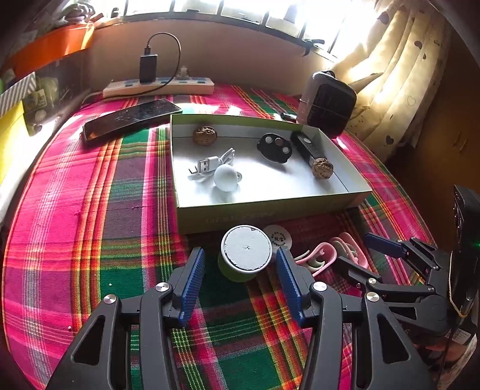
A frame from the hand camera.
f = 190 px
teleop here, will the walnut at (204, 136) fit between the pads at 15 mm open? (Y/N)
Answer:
N
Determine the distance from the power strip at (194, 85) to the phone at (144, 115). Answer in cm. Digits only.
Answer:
16.9
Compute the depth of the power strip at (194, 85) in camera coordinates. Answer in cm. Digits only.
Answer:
33.7
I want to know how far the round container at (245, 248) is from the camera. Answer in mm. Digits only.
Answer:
117
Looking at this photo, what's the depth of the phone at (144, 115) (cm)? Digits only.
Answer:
23.2
